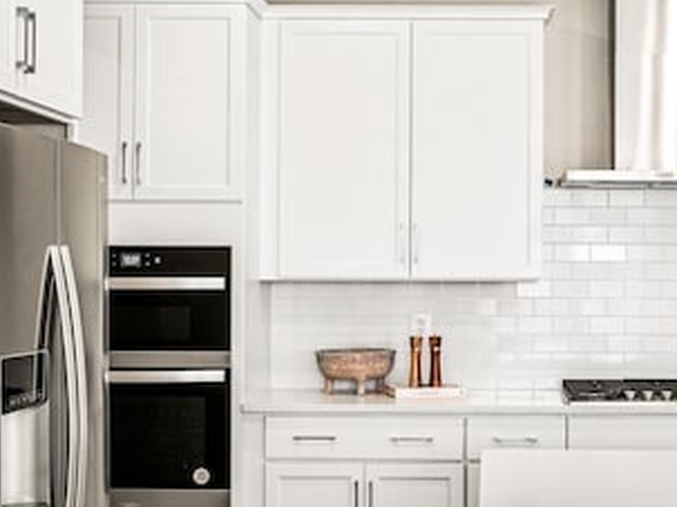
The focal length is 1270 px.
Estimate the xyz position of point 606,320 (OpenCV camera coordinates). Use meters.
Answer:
(1.12, 0.28, 5.24)

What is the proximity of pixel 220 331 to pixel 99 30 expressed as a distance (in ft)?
4.01

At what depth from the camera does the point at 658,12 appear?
5.02 m

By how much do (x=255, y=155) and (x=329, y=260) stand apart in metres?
0.50

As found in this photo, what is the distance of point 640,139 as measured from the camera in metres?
5.00

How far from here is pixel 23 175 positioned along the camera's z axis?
9.45ft

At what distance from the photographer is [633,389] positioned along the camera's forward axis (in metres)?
4.72

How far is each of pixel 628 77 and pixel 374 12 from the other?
41.2 inches

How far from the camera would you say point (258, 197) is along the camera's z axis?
4.97 meters

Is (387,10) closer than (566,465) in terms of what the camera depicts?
No

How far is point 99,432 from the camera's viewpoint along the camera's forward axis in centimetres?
334

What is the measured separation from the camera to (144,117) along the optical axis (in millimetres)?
4841

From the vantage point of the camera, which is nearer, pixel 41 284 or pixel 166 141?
pixel 41 284

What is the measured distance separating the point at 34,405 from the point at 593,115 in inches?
121

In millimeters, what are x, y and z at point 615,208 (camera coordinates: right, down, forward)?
(1160, -188, 5255)

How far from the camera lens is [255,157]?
16.1 feet

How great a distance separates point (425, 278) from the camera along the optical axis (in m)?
4.99

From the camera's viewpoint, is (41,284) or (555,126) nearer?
(41,284)

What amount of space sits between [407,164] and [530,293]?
0.80 meters

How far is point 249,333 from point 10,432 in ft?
6.74

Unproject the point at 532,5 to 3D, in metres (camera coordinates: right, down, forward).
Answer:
(0.79, -1.01, 5.17)
